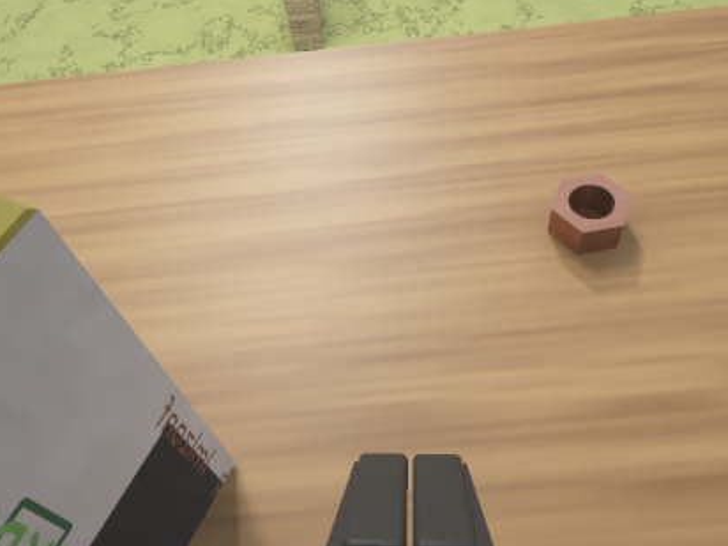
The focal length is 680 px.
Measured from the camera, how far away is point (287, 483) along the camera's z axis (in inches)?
6.25

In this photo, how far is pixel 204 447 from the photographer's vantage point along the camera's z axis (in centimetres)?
14.6

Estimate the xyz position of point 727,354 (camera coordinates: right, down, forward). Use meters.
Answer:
(0.089, 0.020, 0.164)

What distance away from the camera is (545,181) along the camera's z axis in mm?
202

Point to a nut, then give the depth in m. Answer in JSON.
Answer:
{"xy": [596, 200], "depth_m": 0.190}

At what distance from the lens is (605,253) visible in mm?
185

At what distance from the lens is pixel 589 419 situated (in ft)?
0.522

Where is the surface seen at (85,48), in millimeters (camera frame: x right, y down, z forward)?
(-674, -545, 1692)

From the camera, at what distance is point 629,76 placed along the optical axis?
22.3cm

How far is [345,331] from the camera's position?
0.591 ft

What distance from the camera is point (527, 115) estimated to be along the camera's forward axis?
218 millimetres

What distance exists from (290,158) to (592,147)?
94mm
